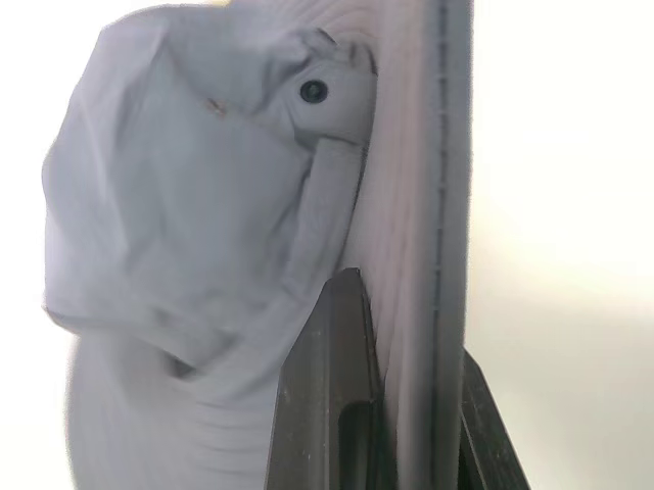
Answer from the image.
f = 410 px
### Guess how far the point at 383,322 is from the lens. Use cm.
Around 6.9 cm.

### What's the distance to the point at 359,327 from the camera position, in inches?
Around 2.8 in.

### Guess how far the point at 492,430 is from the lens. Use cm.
Around 6.2 cm.

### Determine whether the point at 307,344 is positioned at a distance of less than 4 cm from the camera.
No.

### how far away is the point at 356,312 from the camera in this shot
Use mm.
Around 73 mm.

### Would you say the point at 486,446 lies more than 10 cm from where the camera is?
No.

